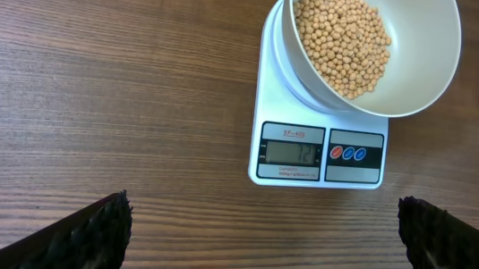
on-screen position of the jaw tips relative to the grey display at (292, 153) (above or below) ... Below.
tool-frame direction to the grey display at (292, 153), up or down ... Down.
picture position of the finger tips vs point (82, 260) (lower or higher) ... Higher.
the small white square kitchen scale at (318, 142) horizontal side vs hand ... Right.
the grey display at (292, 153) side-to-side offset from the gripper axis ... Right 2.0 centimetres.
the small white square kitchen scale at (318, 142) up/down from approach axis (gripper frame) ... Down 8.9 centimetres.
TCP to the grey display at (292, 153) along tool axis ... 16.9 centimetres.
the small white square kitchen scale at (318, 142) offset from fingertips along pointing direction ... 18.0 centimetres.
